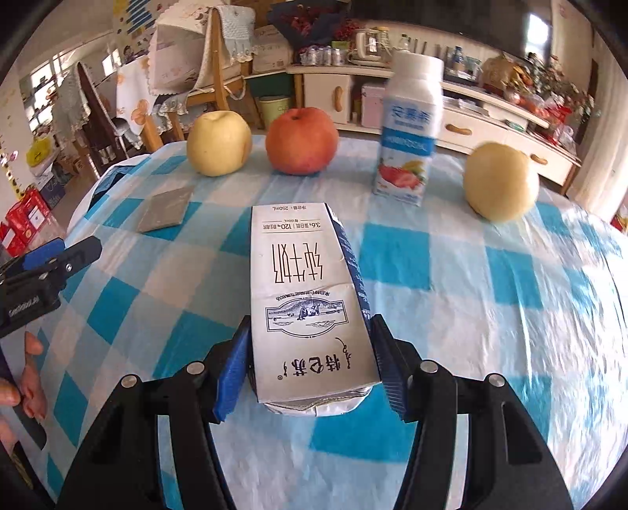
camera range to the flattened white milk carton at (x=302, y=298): 4.3 in
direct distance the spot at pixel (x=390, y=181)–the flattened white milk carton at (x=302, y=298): 5.7 in
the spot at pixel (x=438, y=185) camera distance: 8.9 in
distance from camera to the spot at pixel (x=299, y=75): 39.5 in
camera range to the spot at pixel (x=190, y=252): 7.4 in
